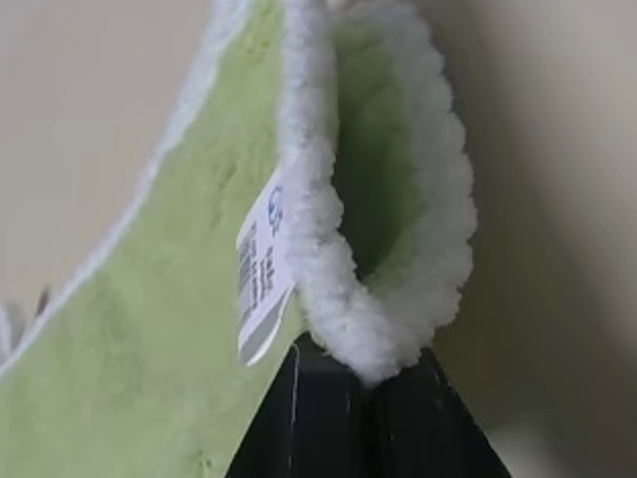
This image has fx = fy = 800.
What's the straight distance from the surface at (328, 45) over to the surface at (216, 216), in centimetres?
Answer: They're about 5.1 cm apart.
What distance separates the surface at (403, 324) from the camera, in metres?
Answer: Its depth is about 0.112 m.
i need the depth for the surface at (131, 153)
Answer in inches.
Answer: Somewhere near 11.3 in.
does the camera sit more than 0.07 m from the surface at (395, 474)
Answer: yes
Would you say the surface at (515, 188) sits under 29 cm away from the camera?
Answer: yes
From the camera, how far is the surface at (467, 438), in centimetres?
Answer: Roughly 9.3 cm.
